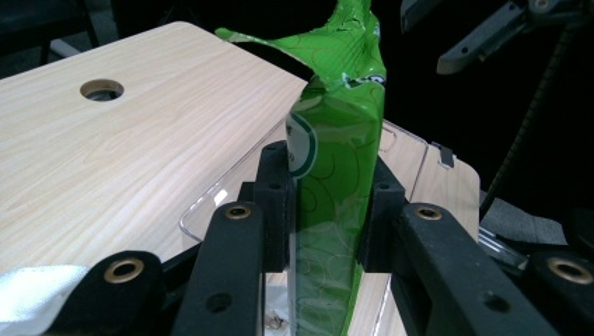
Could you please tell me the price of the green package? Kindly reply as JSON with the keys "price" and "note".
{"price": null, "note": "The price can't be told from the photo."}
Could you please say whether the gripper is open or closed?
Closed around a green package.
Does pixel (46, 20) or the packet at (334, 182) sit farther from the camera? Answer in a sentence.
In terms of distance to the camera, between pixel (46, 20) and the packet at (334, 182) the larger belongs to pixel (46, 20).
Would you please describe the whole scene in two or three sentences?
A black gripper is in front of a light wood-grain tabletop that has a round hole in it, with a shiny green package between its jaws. A clear plastic tray or lid lies on the table behind the package, and something whitish is at the lower left. The background is mostly dark.
Which is at less depth: pixel (160, 290) or pixel (350, 219)? Answer in a sentence.
Comparing pixel (160, 290) with pixel (350, 219), the nearer to the camera is pixel (160, 290).
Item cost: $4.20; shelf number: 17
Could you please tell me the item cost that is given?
The item cost given is $4.20.
